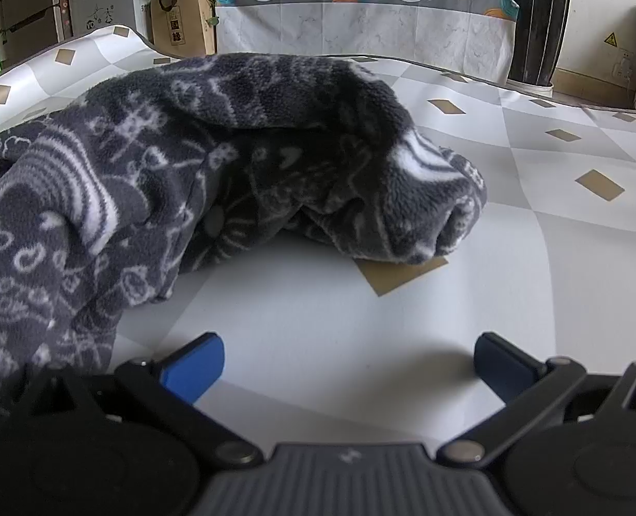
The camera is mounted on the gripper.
### Need depth of point 72,86 from the camera. Reply in plain English.
From the lens, point 72,86 is about 65.4 cm away.

### which one closer to camera, point 365,274 or point 54,35? Reply in plain English.
From the camera's viewpoint, the closer of point 365,274 and point 54,35 is point 365,274.

### Checking: how far is point 144,19 from my camera right now? Reply in plain English.
The z-distance from the camera to point 144,19 is 138.6 cm.

